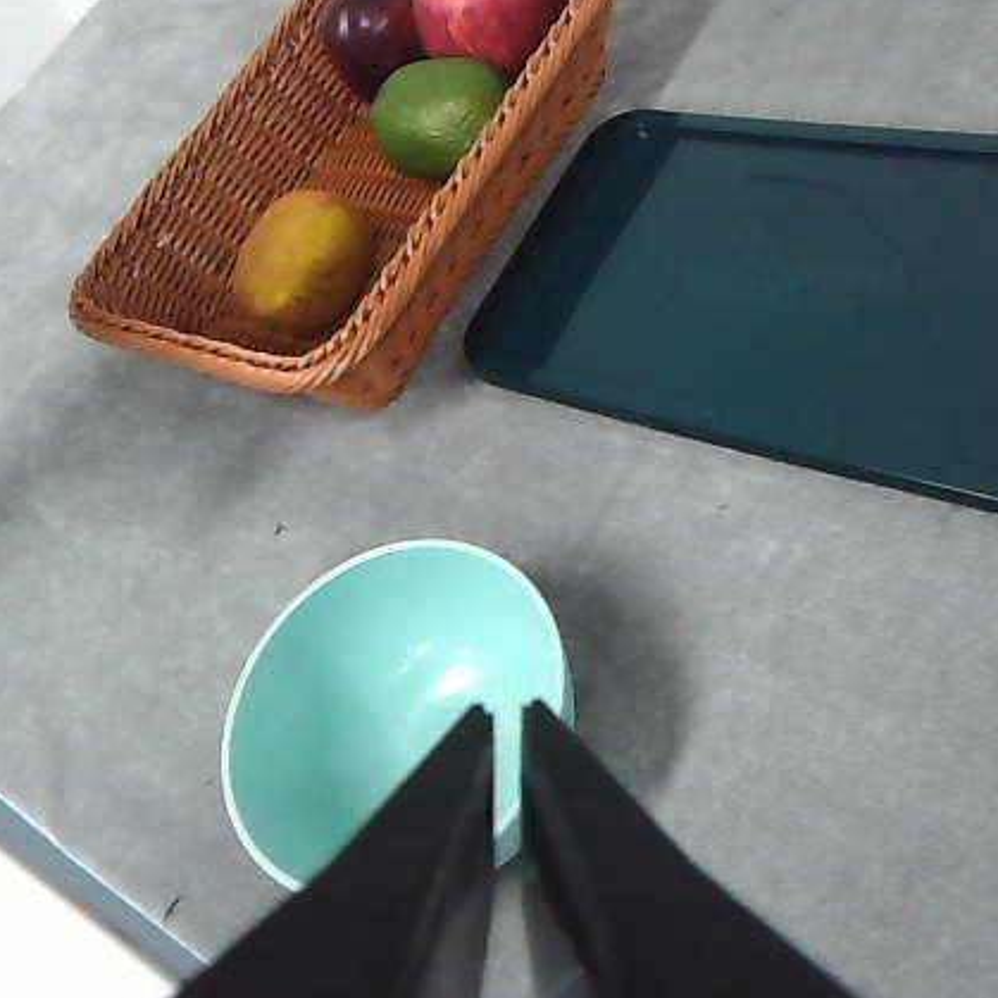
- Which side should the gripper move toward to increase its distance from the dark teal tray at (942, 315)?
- Left.
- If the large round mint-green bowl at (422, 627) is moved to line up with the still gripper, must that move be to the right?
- Yes.
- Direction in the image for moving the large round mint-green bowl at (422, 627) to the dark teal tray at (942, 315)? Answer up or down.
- Up.
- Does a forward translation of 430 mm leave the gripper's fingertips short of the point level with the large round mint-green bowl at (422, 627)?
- No.
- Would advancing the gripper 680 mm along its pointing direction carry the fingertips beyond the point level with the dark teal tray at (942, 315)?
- Yes.
